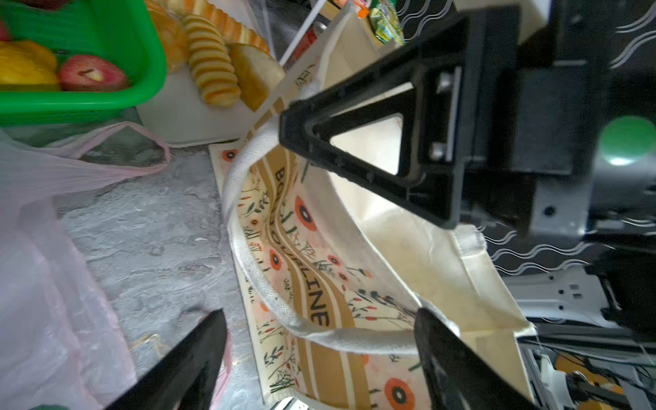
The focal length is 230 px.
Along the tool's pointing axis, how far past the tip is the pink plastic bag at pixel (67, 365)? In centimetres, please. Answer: About 6.8 centimetres
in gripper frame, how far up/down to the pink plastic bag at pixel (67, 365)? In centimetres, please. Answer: Down 14.9 centimetres
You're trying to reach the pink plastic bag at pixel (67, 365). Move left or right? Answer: Left
